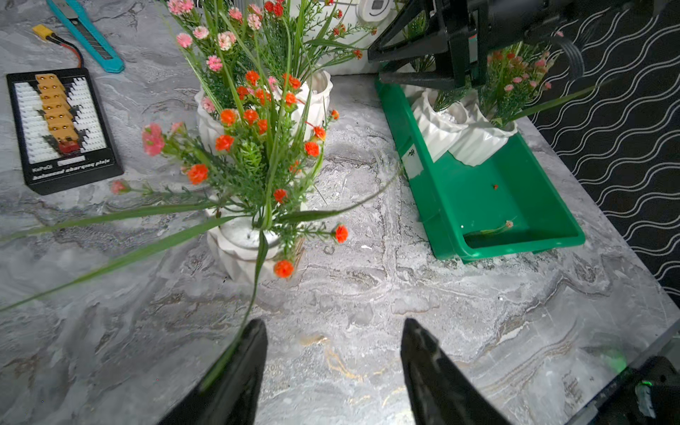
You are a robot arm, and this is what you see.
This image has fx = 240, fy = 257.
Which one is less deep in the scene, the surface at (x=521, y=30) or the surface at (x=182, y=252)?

the surface at (x=521, y=30)

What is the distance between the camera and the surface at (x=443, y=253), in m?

about 0.314 m

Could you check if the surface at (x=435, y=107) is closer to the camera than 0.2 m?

no

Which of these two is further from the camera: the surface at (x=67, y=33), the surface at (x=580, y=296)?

the surface at (x=580, y=296)

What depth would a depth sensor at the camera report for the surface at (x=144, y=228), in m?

about 0.243 m

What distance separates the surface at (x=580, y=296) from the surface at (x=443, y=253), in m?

about 0.274 m

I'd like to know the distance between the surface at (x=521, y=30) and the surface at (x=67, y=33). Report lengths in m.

about 0.536 m

